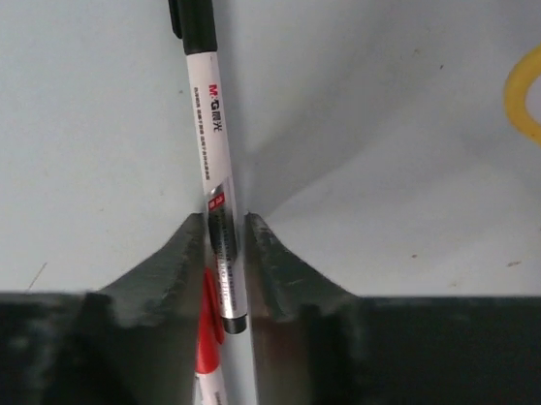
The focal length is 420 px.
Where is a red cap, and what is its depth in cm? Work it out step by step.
Location: (211, 332)
Edge pixels: (207, 372), (215, 284)
Apparent size = √((215 − 207)² + (372 − 284)²) = 88 px
Real size ≈ 3.3 cm
Depth = focal length × real size ÷ apparent size = 420 × 3.3 ÷ 88 = 15.8 cm
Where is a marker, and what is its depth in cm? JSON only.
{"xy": [195, 36], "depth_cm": 13.1}
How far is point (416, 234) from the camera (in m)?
0.16
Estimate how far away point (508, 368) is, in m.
0.03
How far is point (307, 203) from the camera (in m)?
0.15
